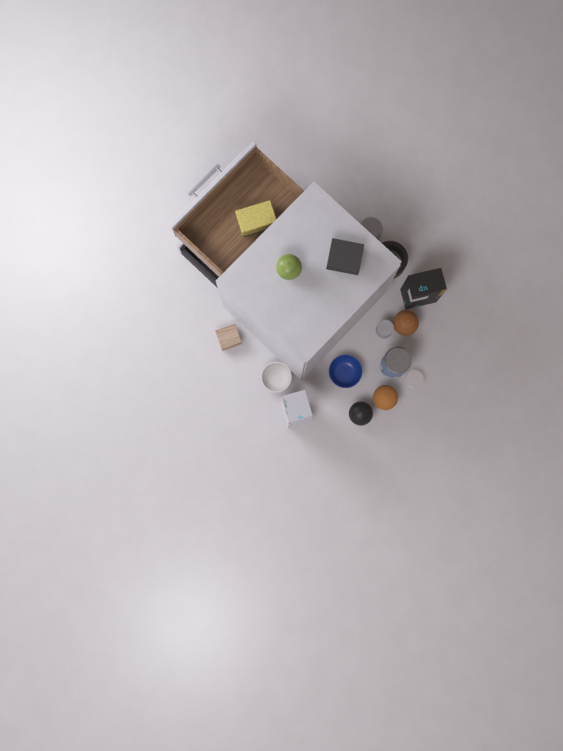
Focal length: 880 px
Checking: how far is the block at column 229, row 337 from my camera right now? 2.4 m
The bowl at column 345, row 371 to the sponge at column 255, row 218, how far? 0.5 m
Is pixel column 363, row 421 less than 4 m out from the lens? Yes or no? yes
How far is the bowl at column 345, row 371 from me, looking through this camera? 2.5 m
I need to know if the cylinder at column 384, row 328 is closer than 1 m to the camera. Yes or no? no
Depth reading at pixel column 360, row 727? 2.3 m
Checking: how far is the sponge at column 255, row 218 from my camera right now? 2.3 m
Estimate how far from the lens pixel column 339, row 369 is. 2.5 m
